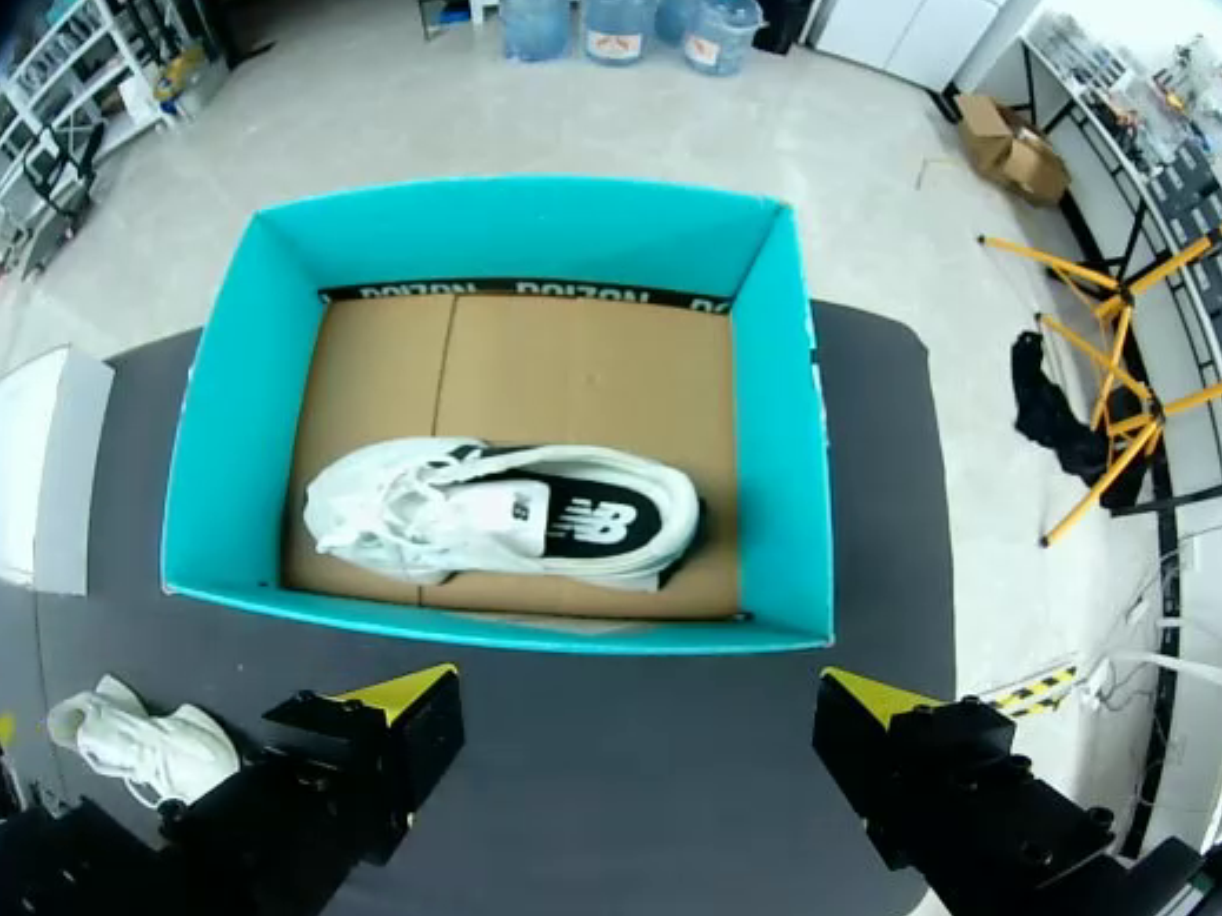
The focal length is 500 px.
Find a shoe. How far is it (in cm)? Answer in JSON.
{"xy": [420, 509], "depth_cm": 29.6}
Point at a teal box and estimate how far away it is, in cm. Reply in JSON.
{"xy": [702, 250], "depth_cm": 34.5}
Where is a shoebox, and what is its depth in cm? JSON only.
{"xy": [629, 316], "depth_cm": 41.8}
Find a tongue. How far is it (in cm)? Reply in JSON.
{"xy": [505, 509], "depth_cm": 29.6}
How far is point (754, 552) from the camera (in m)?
0.364
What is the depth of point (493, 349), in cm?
40.0
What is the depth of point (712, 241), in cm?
33.3
